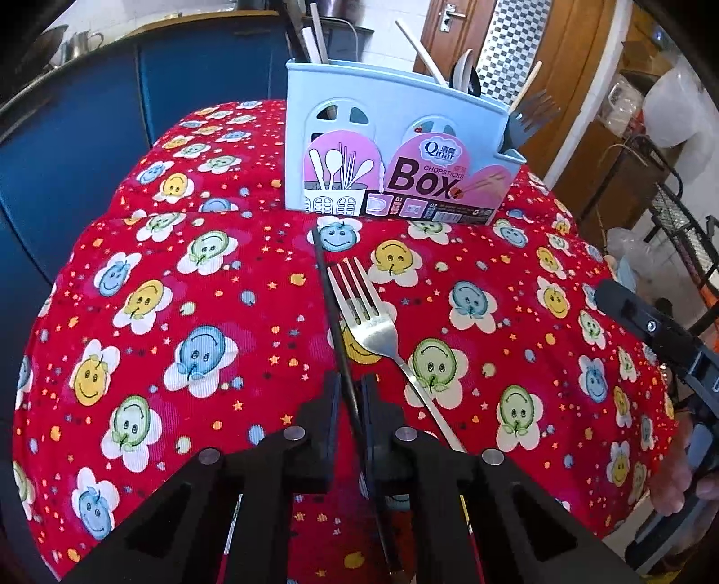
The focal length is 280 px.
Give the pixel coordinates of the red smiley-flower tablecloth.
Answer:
[202, 288]

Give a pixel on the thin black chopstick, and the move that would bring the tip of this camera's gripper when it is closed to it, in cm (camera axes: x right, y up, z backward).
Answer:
(330, 310), offset (-1.2, 3.3, -1.8)

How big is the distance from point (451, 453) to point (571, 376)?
14.2 cm

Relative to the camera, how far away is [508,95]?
918mm

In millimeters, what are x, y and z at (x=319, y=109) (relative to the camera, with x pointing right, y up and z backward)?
(-20, 118, -133)

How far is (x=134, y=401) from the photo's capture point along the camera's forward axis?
10.1 centimetres

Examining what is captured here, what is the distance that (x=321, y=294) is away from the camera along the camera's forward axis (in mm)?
156

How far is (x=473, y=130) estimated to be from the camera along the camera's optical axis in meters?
0.146

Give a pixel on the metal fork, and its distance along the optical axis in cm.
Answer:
(373,328), 14.6 cm

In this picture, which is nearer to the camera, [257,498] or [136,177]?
[257,498]

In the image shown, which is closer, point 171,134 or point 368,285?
point 368,285

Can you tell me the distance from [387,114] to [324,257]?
3.89 inches

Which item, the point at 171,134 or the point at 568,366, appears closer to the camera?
the point at 568,366

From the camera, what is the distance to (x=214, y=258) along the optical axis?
0.509ft

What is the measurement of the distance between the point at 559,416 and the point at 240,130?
419 millimetres

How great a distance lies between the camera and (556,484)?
102mm

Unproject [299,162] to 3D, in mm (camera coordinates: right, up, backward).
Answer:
(-36, 96, -164)

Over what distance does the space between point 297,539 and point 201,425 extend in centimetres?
6.6

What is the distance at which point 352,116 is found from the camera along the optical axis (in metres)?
0.138

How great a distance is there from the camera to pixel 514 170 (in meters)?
0.178
